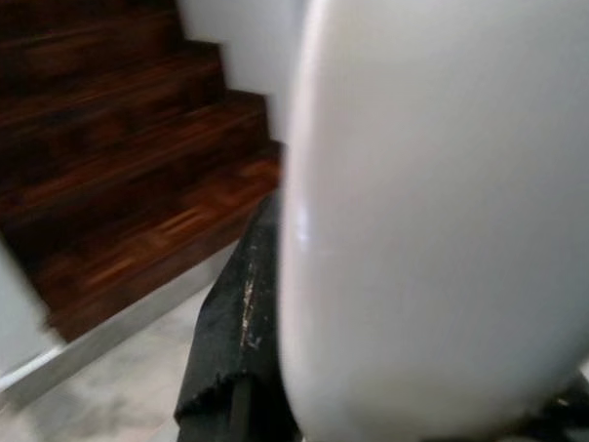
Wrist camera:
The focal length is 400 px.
Input: How far is the surface at (95, 435) from where the picture was taken? Measure in inches. A rough figure will do.
Output: 34 inches
Input: depth from camera for the white grip at (448, 213)
Measure in inches. A rough figure will do.
Output: 2 inches
Input: 0.8 inches: is the surface at (550, 50) farther than that from the camera? Answer yes or no.
Output: yes
Input: Report the depth value at the surface at (349, 97). Measure in inches. A rough figure will do.
Output: 2 inches
Input: Compare the depth of the surface at (488, 346) and the surface at (102, 417); which is closer to the camera?
Output: the surface at (488, 346)
